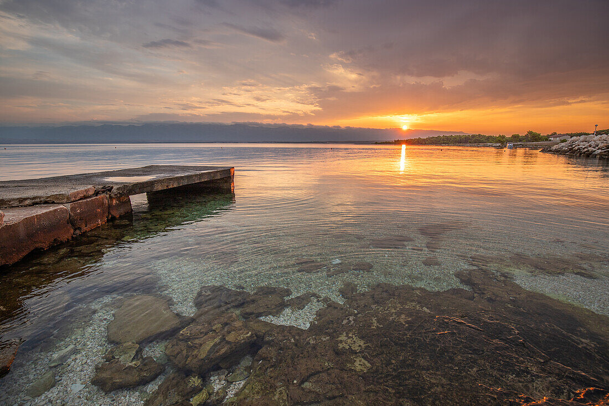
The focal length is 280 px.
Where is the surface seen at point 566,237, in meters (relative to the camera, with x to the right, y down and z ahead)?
(5.89, 0.77, 6.20)

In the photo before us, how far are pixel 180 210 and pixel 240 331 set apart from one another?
696 centimetres

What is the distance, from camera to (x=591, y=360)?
2.67 meters

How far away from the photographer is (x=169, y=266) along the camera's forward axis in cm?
488

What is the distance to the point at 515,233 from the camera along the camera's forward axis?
647 cm

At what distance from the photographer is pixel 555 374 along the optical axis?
2.53 m

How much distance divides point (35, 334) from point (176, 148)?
274 ft

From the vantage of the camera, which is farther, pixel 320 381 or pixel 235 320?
pixel 235 320

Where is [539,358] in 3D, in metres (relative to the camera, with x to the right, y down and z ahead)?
(2.32, 1.53, 2.72)

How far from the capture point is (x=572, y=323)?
10.7 feet

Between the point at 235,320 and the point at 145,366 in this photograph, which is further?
the point at 235,320

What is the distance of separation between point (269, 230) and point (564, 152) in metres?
60.1

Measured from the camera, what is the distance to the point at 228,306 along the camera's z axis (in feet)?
12.1

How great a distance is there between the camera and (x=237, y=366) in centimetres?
269

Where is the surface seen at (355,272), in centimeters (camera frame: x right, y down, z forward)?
(86, 116, 464)

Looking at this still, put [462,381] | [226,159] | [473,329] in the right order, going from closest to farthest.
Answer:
[462,381], [473,329], [226,159]

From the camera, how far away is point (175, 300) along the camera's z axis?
12.6 feet

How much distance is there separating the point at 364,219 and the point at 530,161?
3289cm

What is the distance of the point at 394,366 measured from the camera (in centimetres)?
265

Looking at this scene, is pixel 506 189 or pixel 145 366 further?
pixel 506 189

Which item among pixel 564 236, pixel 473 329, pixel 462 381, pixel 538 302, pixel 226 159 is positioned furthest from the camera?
pixel 226 159

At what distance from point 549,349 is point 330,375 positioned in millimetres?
2305

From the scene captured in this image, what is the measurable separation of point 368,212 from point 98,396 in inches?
288
